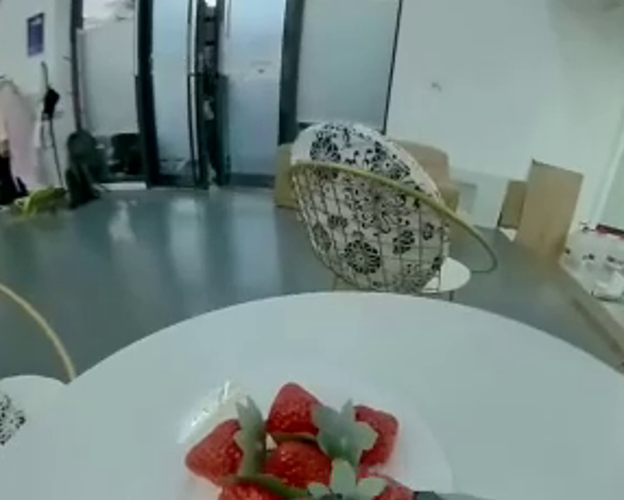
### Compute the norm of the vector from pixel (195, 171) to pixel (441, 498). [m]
3.96 m

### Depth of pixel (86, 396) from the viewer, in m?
0.19 m

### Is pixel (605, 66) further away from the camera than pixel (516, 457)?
yes

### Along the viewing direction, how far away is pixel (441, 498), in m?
0.08 m

